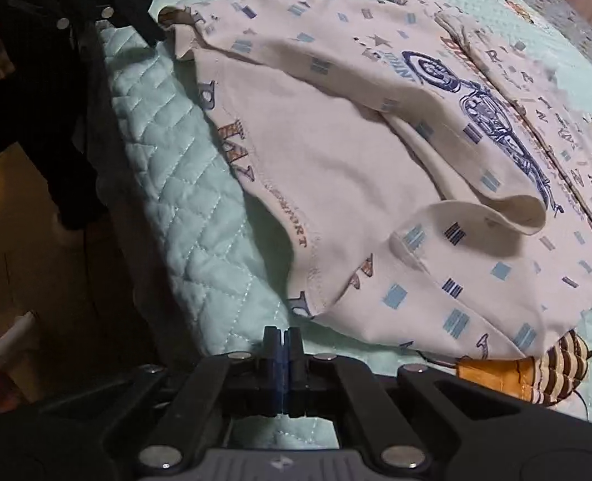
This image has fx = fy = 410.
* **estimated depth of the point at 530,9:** 77.3 cm.
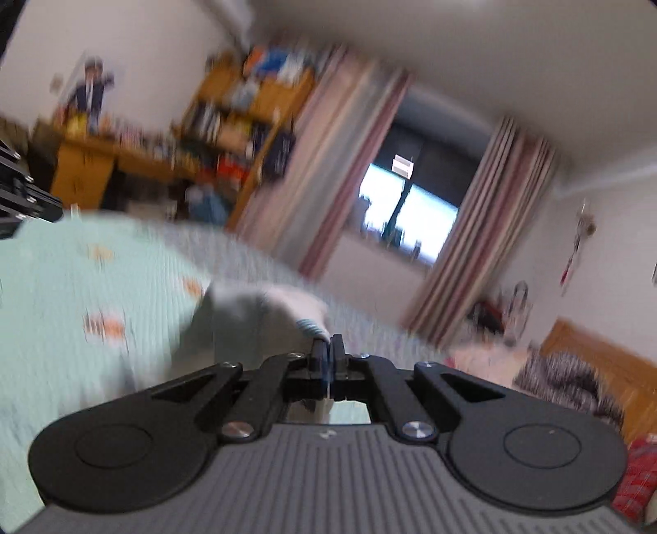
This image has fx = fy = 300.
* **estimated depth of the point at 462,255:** 240.6 cm.
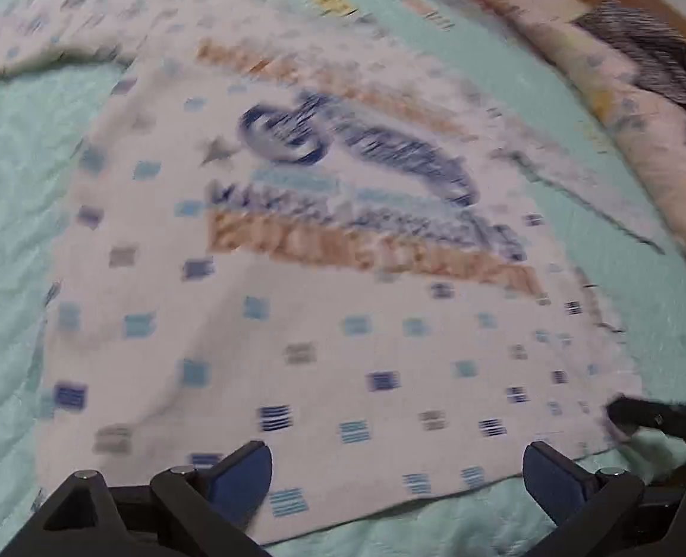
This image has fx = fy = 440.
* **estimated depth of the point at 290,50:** 35.2 cm.
